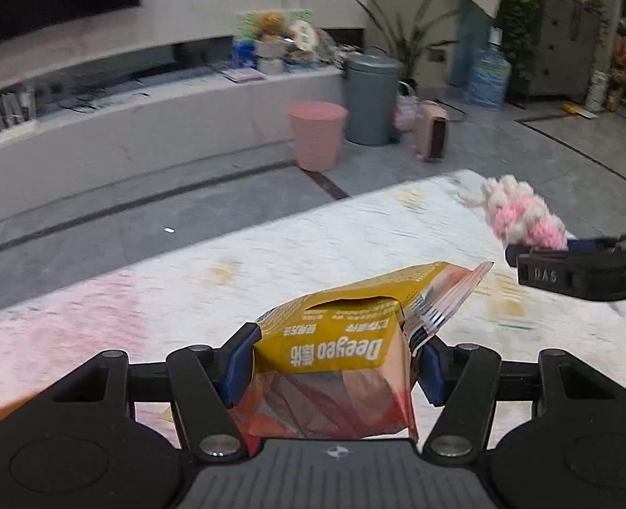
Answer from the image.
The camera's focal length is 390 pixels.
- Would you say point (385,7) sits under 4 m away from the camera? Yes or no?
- yes
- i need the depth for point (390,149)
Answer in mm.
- 1709 mm
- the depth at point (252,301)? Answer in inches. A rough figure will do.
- 17 in
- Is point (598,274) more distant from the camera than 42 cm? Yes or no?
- no
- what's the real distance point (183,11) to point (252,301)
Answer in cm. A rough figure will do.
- 152 cm
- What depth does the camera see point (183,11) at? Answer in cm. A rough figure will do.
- 138 cm
